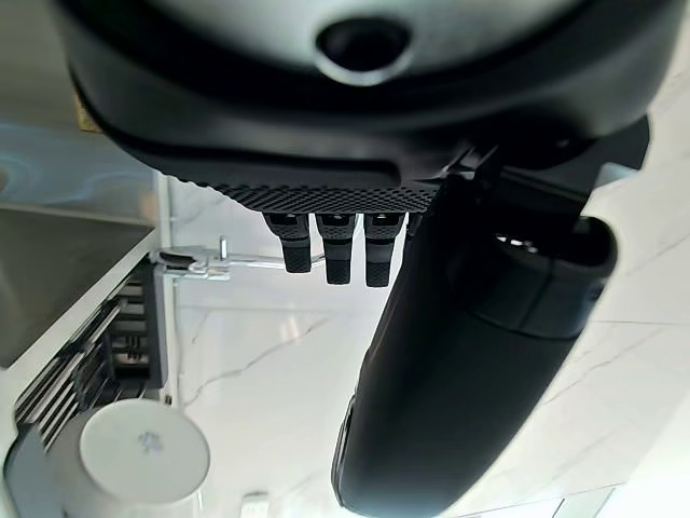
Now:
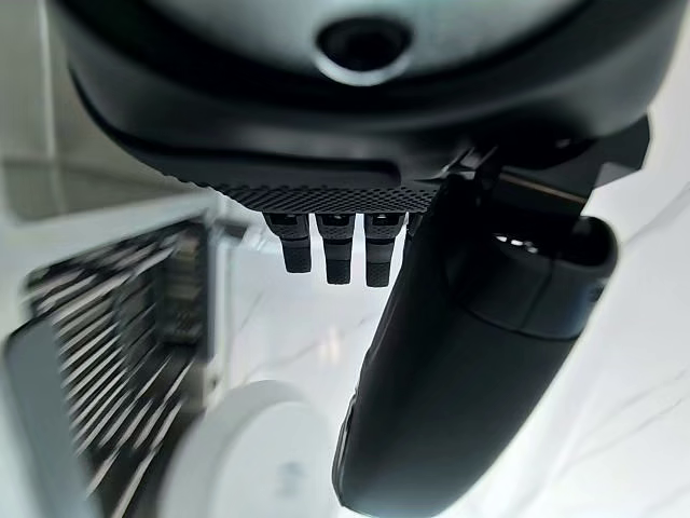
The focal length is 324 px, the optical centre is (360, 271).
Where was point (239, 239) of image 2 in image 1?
[185, 269]
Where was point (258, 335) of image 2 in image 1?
[210, 348]
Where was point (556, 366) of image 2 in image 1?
on the gripper
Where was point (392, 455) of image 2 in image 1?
on the gripper
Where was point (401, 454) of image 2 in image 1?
on the gripper
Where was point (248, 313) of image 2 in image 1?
[199, 328]
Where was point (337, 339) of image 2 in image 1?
[289, 345]
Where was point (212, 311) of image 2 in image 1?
[162, 340]
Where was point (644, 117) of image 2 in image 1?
on the gripper
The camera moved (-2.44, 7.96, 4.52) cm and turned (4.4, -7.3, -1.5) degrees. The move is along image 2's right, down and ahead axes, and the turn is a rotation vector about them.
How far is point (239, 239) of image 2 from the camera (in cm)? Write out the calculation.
Match in image 1: (185, 269)
Lens distortion: small
Corrected for the turn = (185, 269) rotated by (-4.4, 7.3, 1.5) degrees = (235, 290)
Shift in y = 290 - 239 = 51 px
Pixels from centre = 290 - 271 = 19 px
Depth = (focal length * move down - pixels from centre * move ahead) / shift = (324 * 7.96 - 19 * 4.52) / 51 = (2579.04 - 85.88) / 51 = 2493.16 / 51 = 48.9 cm
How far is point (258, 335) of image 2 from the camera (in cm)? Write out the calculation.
Match in image 1: (210, 348)
Lens distortion: small
Corrected for the turn = (210, 348) rotated by (-4.4, 7.3, 1.5) degrees = (253, 367)
Shift in y = 367 - 335 = 32 px
Pixels from centre = 367 - 271 = 96 px
Depth = (focal length * move down - pixels from centre * move ahead) / shift = (324 * 7.96 - 96 * 4.52) / 32 = (2579.04 - 433.92) / 32 = 2145.12 / 32 = 67.0 cm
